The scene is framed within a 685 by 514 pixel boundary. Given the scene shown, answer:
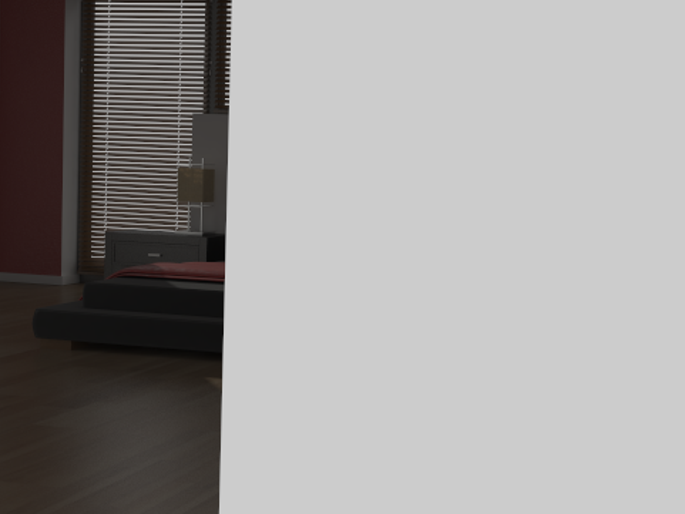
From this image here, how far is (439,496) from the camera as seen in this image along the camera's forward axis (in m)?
1.44

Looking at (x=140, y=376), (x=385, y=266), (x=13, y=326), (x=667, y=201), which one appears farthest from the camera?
(x=13, y=326)

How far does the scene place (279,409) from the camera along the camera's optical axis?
4.92 feet

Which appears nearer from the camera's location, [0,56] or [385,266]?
[385,266]

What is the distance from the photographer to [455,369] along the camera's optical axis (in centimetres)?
143

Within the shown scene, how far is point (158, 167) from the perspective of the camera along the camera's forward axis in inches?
346

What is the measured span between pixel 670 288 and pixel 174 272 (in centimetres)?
513

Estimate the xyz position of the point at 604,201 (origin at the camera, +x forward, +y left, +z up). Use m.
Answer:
(1.36, -0.29, 0.06)

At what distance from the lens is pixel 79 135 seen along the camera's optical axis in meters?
9.00

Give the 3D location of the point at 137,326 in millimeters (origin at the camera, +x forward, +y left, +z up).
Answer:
(5856, 932, -319)

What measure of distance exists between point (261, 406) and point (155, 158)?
24.6 ft

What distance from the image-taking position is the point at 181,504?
3.41m

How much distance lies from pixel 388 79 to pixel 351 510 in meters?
0.50

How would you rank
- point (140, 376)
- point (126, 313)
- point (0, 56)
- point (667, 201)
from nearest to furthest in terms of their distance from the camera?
point (667, 201) → point (140, 376) → point (126, 313) → point (0, 56)

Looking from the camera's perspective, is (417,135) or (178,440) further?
(178,440)

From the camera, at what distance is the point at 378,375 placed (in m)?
1.46

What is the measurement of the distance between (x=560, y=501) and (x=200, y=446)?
281 cm

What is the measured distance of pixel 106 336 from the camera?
19.4 feet

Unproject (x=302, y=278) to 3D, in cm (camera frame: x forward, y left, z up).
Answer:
(148, 5, -2)

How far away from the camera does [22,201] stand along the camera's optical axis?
8.93 m

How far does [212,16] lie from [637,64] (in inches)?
296

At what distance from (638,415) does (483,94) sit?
0.39m

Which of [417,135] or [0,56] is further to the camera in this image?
[0,56]
